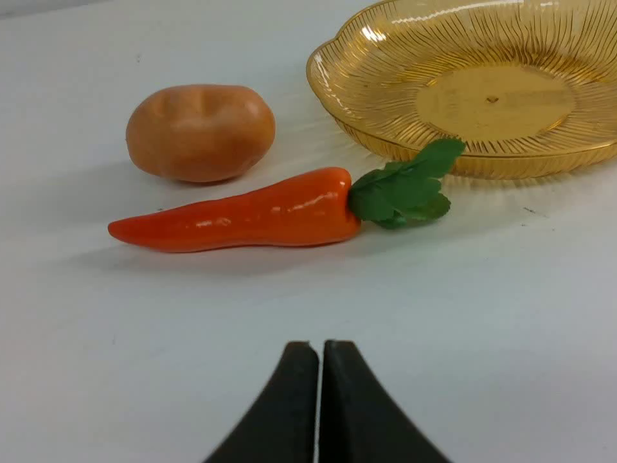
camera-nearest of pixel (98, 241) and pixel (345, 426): pixel (345, 426)
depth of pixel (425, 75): 44 cm
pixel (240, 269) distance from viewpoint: 32 cm
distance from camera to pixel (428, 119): 40 cm
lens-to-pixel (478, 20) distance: 45 cm
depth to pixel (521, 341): 26 cm
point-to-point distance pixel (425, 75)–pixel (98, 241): 26 cm
